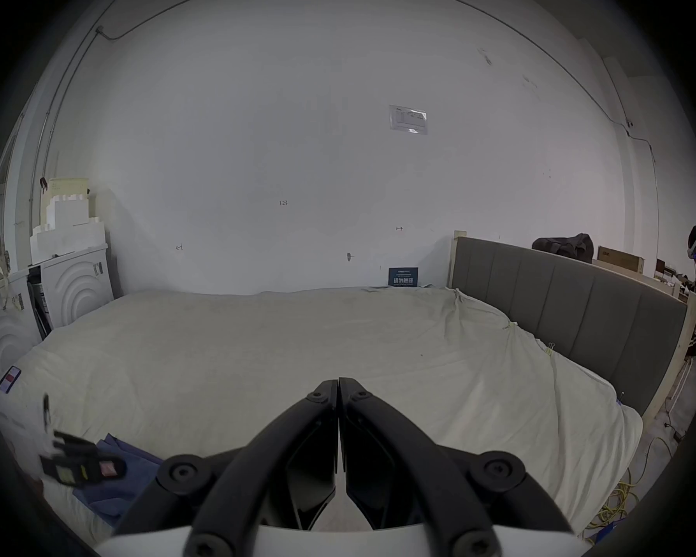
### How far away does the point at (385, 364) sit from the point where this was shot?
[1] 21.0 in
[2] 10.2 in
[1]

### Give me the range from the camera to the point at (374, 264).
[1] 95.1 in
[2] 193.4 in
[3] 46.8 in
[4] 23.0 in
[3]

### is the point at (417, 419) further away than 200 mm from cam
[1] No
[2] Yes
[2]

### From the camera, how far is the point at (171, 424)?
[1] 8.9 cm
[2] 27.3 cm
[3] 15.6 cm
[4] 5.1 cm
[2]

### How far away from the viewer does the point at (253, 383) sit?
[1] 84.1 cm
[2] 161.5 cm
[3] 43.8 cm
[3]

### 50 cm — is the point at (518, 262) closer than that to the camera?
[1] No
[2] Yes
[1]

